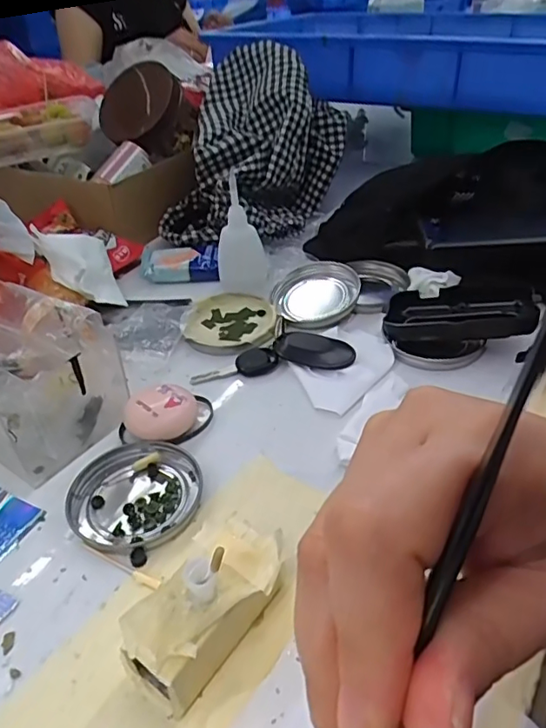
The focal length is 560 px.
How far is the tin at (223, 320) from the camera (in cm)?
48.3
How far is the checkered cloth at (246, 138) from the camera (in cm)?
61.5
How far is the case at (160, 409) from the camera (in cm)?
38.5
